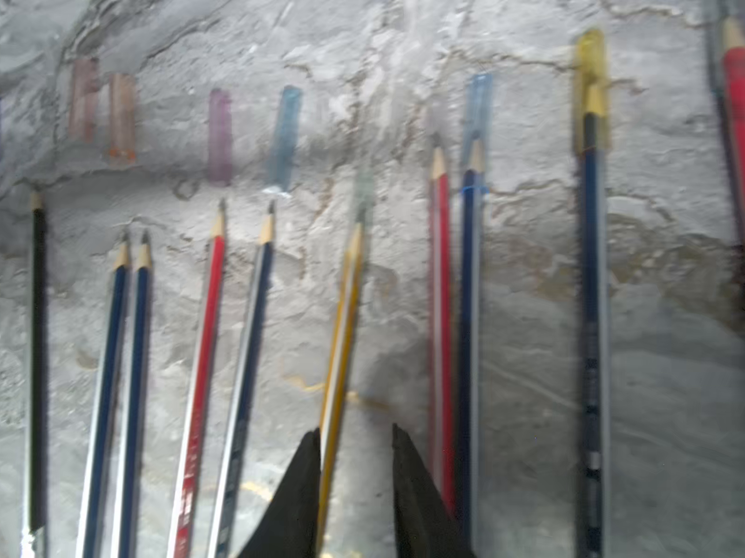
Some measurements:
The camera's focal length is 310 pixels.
the red pencil at (198, 396) left/right of gripper: left
depth to the red pencil at (198, 396): 5.3 inches
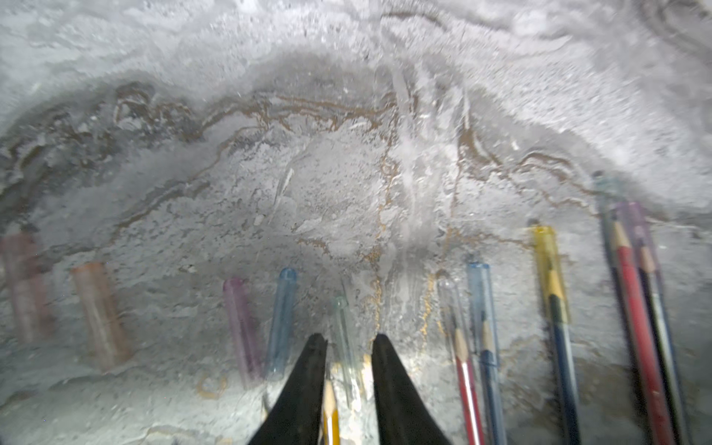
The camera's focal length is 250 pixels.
the red pencil at (636, 311) left/right of gripper: right
depth to the yellow pencil at (330, 416): 4.7 inches
